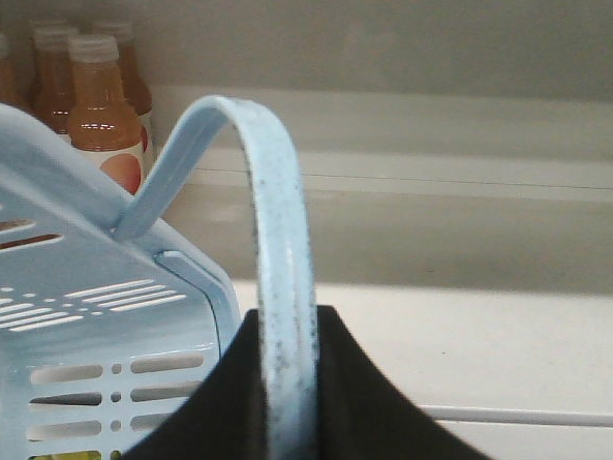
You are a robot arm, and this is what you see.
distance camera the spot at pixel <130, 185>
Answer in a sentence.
I'd say 19.4 in.
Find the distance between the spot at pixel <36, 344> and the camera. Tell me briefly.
Close to 11.6 in.
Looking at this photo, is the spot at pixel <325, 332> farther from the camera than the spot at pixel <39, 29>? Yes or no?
no
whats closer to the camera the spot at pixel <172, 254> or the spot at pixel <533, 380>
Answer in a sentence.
The spot at pixel <172, 254> is nearer.
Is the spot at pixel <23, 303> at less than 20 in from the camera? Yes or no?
yes
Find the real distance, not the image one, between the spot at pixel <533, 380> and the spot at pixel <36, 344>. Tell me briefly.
Estimated: 13.1 in.
